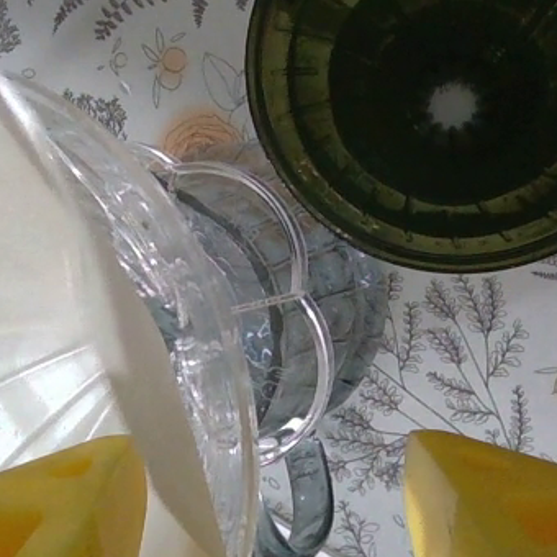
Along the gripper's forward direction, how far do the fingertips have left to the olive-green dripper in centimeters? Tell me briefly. 14.5 cm more.
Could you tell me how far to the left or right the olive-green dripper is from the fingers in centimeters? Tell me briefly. Roughly 6.9 cm right for the olive-green dripper.
